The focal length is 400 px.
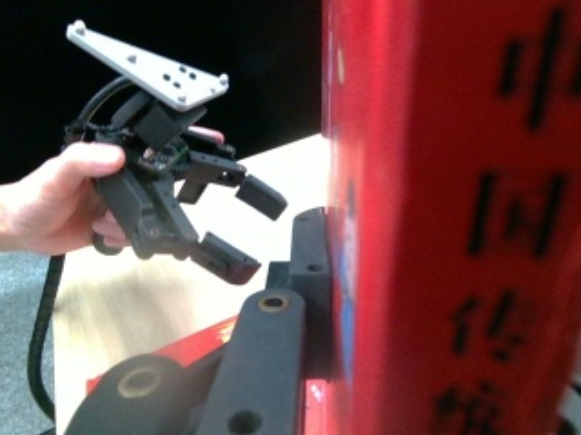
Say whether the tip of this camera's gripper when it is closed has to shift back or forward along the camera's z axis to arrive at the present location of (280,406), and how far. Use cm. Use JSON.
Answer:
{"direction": "back", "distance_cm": 5.8}

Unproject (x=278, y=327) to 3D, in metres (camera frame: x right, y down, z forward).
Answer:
(-0.002, 0.019, 0.070)

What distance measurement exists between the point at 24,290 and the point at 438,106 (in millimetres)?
1693

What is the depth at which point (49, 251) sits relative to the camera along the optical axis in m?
0.298

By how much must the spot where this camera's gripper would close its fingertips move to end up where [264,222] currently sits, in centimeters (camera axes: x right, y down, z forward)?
(-4.3, -0.1, 32.1)

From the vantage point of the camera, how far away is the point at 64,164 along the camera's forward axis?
0.240 metres

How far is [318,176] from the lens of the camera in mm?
495

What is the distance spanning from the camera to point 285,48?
0.744 metres

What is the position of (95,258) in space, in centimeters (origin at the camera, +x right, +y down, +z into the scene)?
(-20.1, 4.2, 41.7)

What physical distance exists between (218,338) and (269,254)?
0.115 meters

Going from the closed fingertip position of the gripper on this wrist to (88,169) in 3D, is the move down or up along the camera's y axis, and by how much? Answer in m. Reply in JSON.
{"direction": "up", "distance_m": 0.034}

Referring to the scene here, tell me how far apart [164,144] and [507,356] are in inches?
9.42

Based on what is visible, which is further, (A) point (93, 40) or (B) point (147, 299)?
(B) point (147, 299)

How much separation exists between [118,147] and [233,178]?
0.294 feet

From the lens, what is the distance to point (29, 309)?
1.343 m

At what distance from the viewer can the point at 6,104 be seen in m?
0.650

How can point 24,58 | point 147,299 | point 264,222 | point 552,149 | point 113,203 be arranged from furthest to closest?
1. point 24,58
2. point 264,222
3. point 147,299
4. point 113,203
5. point 552,149

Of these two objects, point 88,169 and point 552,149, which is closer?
point 552,149

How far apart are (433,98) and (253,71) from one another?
2.508 feet

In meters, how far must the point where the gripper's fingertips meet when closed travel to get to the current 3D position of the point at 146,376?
0.065

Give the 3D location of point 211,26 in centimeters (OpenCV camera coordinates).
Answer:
(-13.5, -33.0, 68.4)

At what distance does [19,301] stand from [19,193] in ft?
4.489

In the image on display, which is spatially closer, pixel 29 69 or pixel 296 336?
pixel 296 336

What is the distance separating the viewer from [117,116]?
0.244 meters

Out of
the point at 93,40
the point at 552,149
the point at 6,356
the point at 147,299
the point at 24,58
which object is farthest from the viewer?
the point at 6,356

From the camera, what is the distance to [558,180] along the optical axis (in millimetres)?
34

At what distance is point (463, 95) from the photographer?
3.2 centimetres
